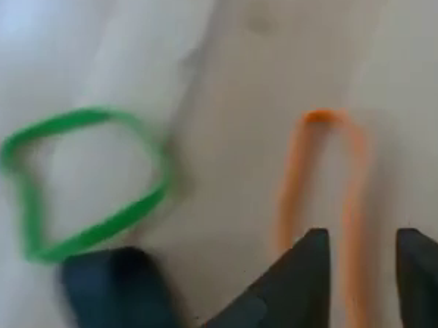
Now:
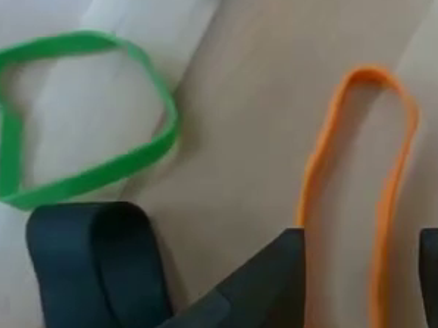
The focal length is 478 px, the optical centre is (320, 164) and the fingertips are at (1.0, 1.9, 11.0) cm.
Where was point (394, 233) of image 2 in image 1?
[360, 242]
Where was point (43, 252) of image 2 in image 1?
[74, 294]
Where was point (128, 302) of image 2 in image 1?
out of view
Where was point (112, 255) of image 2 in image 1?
[127, 291]
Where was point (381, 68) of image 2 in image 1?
[330, 108]
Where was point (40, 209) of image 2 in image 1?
[69, 258]
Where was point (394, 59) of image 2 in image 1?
[340, 100]
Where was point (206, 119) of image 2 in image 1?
[193, 168]
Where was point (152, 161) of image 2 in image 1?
[150, 209]
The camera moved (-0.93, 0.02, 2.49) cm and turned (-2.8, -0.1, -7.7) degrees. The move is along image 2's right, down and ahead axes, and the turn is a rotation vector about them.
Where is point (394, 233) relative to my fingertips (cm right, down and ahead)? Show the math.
Match in image 1: (360, 242)
Lens distortion: small
With the camera's turn undone = (360, 242) rotated by (2.8, 0.1, 7.7) degrees = (351, 223)
Shift in x = 351 - 394 = -43 px
Pixels from centre = 351 - 320 = 31 px
Depth = (focal length * move right - pixels from centre * move ahead) / shift = (478 * (-0.93) - 31 * 2.49) / (-43) = (-444.54 - 77.19) / (-43) = -521.73 / (-43) = 12.1 cm
Right of the camera = (x - centre x) * depth / focal length = (394 - 320) * 12.1 / 478 = 1.9 cm
Down from the camera = (y - centre y) * depth / focal length = (233 - 164) * 12.1 / 478 = 1.7 cm
From the fingertips = (right, down, depth) - fingertips = (1.9, 1.7, 12.1) - (1.0, 1.9, 11.0) = (0.9, -0.2, 1.1) cm
Between the fingers? maybe
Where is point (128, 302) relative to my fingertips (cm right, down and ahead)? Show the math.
Match in image 1: out of view, so can't triangulate
Depth by eye ~ 11.3 cm
Right of the camera = (x - centre x) * depth / focal length = (128 - 320) * 11.3 / 478 = -4.5 cm
Down from the camera = (y - centre y) * depth / focal length = (302 - 164) * 11.3 / 478 = 3.3 cm
From the fingertips = (right, down, depth) - fingertips = (-4.5, 3.3, 11.3) - (1.0, 1.9, 11.0) = (-5.5, 1.4, 0.3) cm
Between the fingers? no
